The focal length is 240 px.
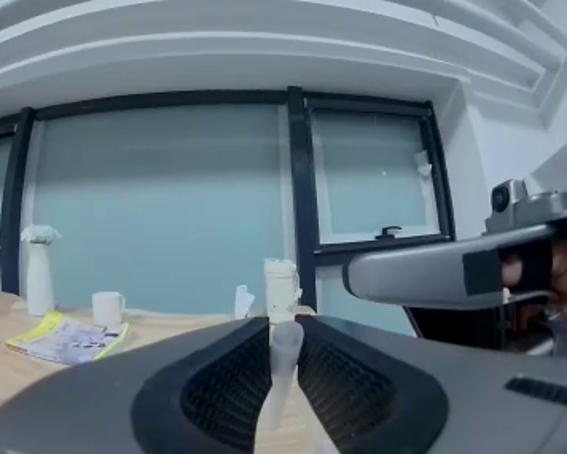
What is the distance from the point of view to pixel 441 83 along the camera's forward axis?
104.4 cm

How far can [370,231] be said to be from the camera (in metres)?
1.243

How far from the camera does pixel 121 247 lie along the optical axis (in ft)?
3.464

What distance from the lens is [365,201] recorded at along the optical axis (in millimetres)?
1242

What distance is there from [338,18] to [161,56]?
828 mm

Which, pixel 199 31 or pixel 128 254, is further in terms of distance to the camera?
pixel 128 254

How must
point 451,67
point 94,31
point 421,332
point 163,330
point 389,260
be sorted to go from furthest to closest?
point 451,67
point 94,31
point 163,330
point 421,332
point 389,260

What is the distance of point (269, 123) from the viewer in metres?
1.181

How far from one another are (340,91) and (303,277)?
39.08 inches

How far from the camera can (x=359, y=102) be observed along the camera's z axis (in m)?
1.166

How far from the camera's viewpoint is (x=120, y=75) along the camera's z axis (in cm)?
86.0

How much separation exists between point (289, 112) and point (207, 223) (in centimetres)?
68.6

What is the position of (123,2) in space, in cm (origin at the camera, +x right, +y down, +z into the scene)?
(-70.4, -95.3, 64.2)

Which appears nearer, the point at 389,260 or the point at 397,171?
the point at 389,260

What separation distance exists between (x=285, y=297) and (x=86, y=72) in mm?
1292

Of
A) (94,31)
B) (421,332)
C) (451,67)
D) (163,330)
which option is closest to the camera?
(421,332)

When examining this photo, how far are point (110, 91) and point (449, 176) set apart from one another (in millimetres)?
1939

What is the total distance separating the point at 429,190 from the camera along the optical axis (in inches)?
50.70

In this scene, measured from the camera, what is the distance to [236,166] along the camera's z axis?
1.148 meters

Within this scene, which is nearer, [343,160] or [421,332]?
[421,332]

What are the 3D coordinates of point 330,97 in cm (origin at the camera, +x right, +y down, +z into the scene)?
(25.6, -68.2, 114.8)

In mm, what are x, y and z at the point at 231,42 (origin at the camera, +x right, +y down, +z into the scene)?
(-223, -793, 836)

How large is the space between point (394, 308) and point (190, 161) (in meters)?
1.319
